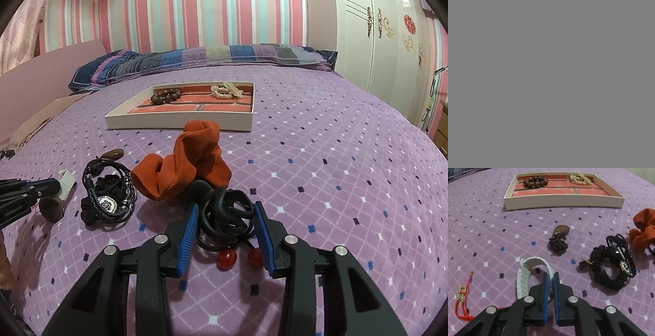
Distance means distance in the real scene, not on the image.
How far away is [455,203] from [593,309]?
0.538 metres

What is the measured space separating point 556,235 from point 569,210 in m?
0.119

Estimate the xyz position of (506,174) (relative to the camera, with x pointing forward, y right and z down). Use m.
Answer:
(0.535, -0.244, -0.417)

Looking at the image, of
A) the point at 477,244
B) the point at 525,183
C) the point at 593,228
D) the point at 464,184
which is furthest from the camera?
the point at 464,184

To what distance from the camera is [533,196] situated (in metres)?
0.262

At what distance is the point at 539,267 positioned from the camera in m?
0.176

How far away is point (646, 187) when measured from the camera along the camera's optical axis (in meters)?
0.516

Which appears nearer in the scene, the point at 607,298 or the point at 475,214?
the point at 607,298

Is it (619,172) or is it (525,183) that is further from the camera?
(619,172)

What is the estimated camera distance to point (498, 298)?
142mm

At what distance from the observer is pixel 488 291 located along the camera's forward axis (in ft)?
0.481

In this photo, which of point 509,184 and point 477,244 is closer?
point 477,244

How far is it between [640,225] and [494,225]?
29.7 cm

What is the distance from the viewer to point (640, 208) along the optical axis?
312 mm

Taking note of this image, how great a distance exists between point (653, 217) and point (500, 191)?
17.53 inches

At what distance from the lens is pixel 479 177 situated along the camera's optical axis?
59.8 cm

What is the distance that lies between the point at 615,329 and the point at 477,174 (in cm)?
107.9

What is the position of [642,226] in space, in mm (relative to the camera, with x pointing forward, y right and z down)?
(178, 169, -44)

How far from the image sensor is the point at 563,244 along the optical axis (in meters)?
0.186

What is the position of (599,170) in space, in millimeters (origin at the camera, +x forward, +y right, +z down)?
(620, 315, -518)

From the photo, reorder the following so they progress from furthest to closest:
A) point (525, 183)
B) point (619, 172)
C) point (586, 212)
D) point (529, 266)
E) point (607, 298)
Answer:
1. point (619, 172)
2. point (525, 183)
3. point (586, 212)
4. point (529, 266)
5. point (607, 298)

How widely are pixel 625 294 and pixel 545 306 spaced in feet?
0.420

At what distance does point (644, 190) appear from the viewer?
458 millimetres
